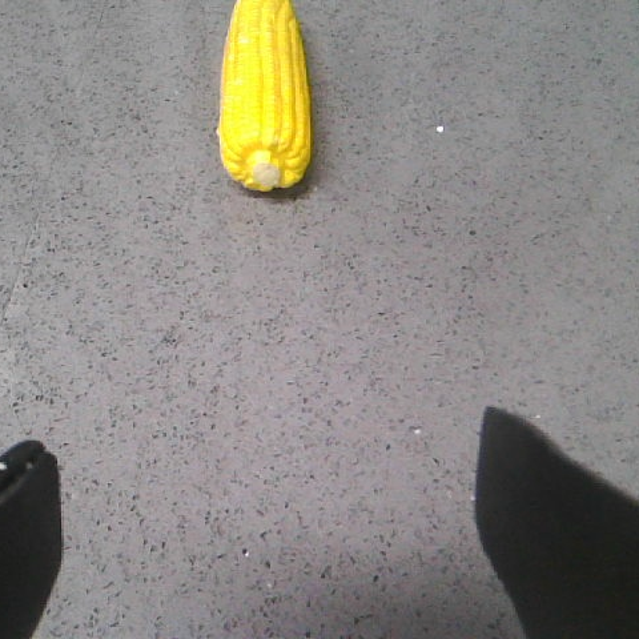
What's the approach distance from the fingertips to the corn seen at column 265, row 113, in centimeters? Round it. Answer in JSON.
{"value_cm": 26}
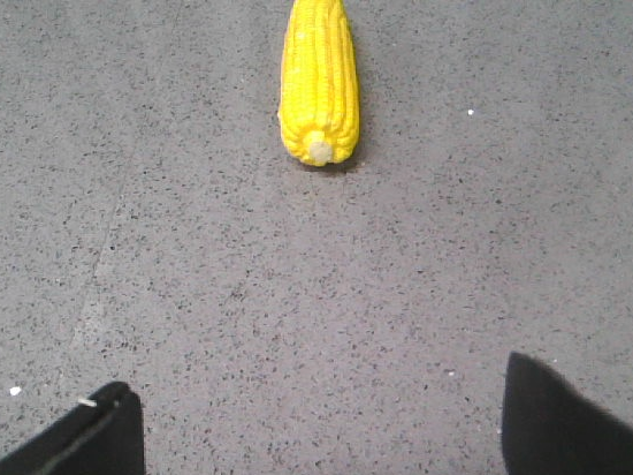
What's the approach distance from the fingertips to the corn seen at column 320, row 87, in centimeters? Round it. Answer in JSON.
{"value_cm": 26}
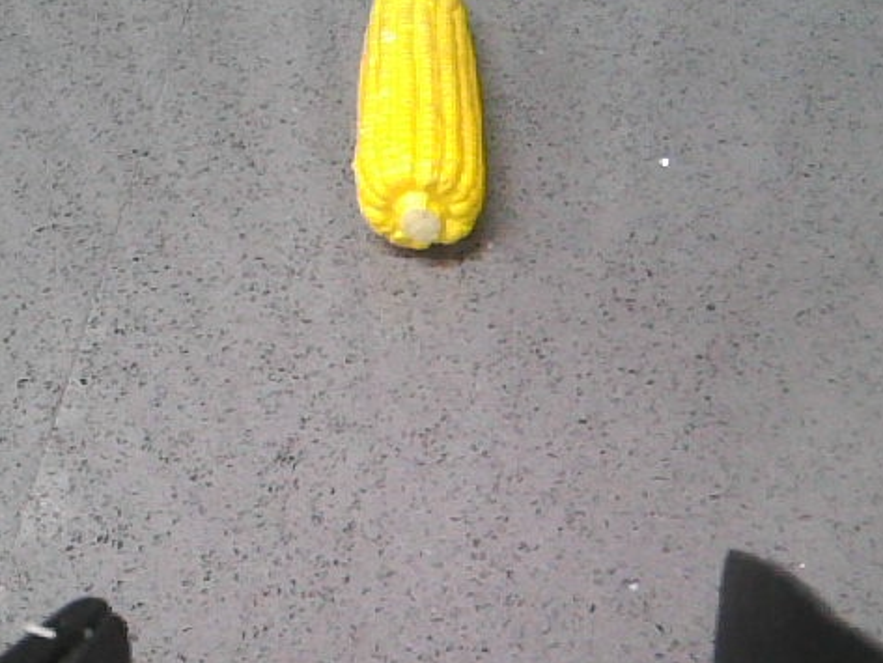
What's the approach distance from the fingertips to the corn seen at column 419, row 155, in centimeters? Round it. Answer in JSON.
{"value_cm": 25}
